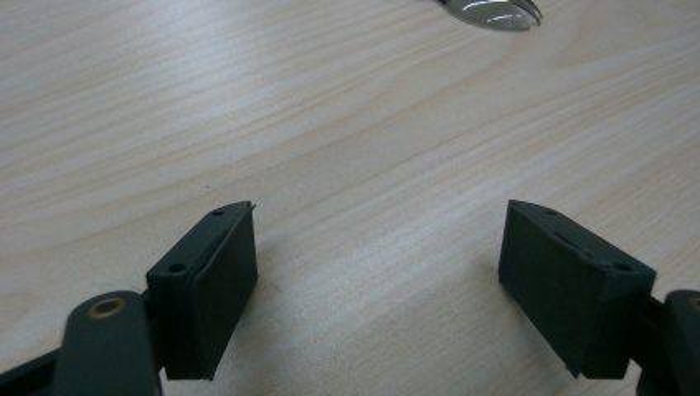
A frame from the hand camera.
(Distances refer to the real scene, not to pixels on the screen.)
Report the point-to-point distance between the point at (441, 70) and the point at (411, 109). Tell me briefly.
My estimate is 27 mm.

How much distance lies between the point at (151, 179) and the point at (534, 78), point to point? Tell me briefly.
Straight line: 154 mm.

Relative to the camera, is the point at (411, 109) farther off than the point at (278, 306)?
yes

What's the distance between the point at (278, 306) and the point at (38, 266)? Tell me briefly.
Approximately 74 mm.

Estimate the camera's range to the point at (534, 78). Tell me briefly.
Its depth is about 149 mm.

